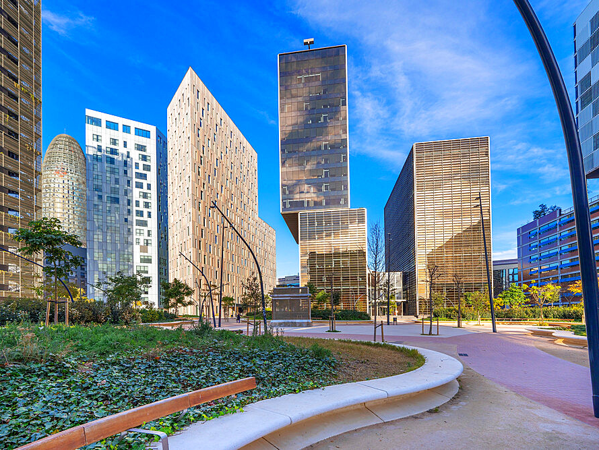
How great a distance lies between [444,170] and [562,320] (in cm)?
2657

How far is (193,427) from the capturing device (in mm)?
4930

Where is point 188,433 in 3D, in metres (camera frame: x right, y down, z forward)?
(-1.26, 2.36, 4.70)

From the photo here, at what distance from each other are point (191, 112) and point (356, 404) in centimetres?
6755

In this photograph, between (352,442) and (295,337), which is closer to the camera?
(352,442)

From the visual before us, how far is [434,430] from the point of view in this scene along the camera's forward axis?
6007 mm

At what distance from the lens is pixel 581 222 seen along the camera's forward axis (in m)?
6.51

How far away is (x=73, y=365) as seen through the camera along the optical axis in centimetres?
617

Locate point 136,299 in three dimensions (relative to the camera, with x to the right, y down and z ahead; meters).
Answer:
(-14.15, 6.42, 35.81)

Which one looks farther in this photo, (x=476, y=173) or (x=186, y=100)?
(x=186, y=100)

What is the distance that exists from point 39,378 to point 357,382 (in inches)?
206

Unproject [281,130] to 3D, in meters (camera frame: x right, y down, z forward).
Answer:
(-2.70, -14.43, 63.76)

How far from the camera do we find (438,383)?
758cm

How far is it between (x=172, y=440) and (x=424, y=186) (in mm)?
58498

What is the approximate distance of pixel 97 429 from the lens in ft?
11.6

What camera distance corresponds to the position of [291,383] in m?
7.52

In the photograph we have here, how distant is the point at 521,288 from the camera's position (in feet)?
158

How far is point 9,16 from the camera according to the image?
54872mm

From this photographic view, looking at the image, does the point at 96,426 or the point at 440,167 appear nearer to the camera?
the point at 96,426

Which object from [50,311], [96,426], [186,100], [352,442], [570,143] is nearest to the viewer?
[96,426]

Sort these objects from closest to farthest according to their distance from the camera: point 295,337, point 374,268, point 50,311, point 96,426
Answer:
point 96,426, point 295,337, point 50,311, point 374,268

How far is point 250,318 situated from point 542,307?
31.4 meters

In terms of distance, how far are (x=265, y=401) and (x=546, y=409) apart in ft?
15.5
